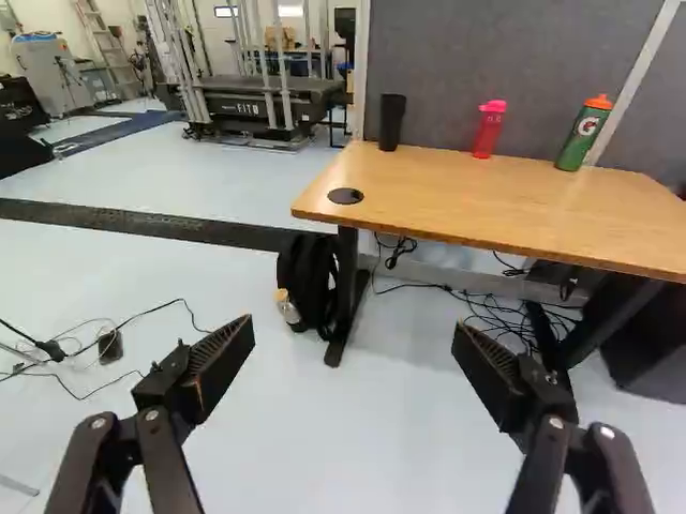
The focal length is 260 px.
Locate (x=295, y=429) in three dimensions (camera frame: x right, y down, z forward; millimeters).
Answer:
(-188, 541, 841)

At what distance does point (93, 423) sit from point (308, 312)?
96.0 centimetres

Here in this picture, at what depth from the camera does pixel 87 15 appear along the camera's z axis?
3.915m

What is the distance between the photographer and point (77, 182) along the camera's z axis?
2.275 m

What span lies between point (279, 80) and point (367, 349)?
118.25 inches

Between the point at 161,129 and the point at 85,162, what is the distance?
1342 millimetres

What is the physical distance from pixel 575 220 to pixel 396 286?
836 mm

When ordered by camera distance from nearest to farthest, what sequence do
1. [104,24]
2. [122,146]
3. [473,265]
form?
[473,265], [122,146], [104,24]

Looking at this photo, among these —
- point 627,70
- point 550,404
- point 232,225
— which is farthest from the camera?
point 232,225

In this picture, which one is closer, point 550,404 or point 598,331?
point 550,404

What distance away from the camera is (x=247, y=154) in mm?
2842

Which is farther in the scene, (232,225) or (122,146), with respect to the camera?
(122,146)

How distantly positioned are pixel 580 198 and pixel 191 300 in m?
1.567

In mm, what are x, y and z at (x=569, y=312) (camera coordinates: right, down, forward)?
(1038, 214, 1196)

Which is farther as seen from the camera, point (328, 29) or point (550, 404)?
point (328, 29)

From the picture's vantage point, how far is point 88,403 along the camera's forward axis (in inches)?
34.95

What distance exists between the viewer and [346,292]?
3.293 feet

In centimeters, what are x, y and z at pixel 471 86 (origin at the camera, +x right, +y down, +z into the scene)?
(40.0, -60.8, 84.4)

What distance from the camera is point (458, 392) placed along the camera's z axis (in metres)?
0.930

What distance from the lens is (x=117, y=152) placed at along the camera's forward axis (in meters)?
2.909

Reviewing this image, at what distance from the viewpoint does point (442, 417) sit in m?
0.870

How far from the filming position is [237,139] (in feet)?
10.102

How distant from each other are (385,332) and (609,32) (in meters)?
1.211
